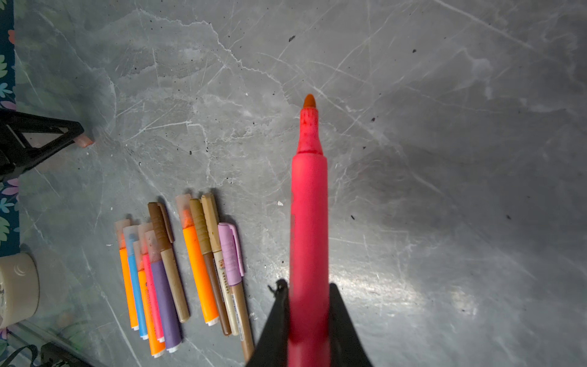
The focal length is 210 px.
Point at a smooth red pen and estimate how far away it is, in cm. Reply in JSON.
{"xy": [308, 346], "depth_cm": 6.9}
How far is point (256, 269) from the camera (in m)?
0.205
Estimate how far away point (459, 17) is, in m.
0.139
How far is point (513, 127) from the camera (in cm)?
12.9
